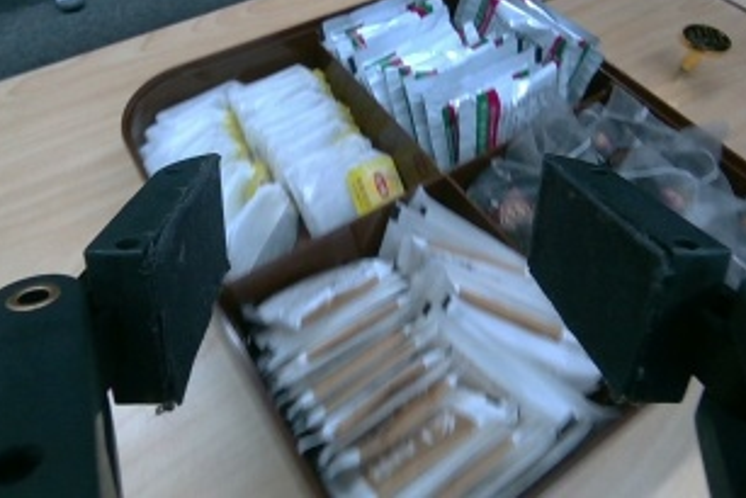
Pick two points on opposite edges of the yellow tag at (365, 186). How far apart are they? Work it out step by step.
True size: about 2.9 cm
Endpoints: (349, 195), (395, 172)
Size in the image = sqrt((395 - 349)^2 + (195 - 172)^2) = 51 px
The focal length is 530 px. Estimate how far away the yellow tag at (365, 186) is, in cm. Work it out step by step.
Depth = focal length * true size / size in the image = 530 * 2.9 / 51 = 30.1 cm
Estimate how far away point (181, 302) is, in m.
0.09
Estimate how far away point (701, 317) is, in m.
0.07
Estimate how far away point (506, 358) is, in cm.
20.6
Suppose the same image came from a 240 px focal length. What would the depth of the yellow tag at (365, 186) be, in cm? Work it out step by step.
Depth = focal length * true size / size in the image = 240 * 2.9 / 51 = 13.6 cm
